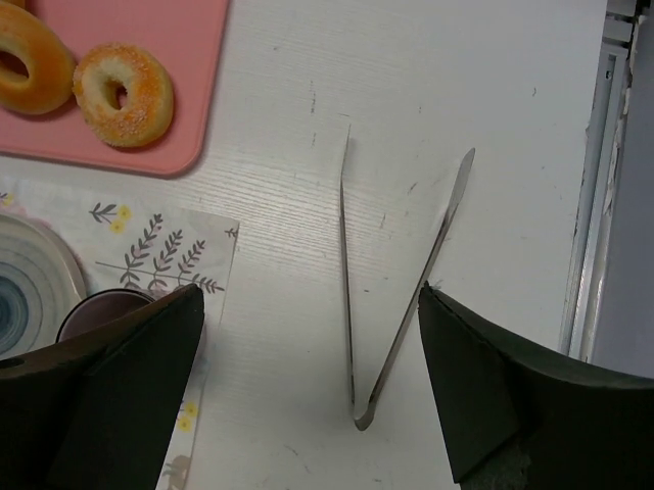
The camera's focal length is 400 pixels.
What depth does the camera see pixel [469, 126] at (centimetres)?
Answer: 39.5 centimetres.
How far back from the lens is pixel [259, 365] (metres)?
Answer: 0.372 metres.
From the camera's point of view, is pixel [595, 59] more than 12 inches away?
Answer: Yes.
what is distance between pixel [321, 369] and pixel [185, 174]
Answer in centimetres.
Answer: 22.6 centimetres.
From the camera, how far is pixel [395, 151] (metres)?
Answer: 0.391 metres.
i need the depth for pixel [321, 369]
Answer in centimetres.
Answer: 37.3 centimetres.
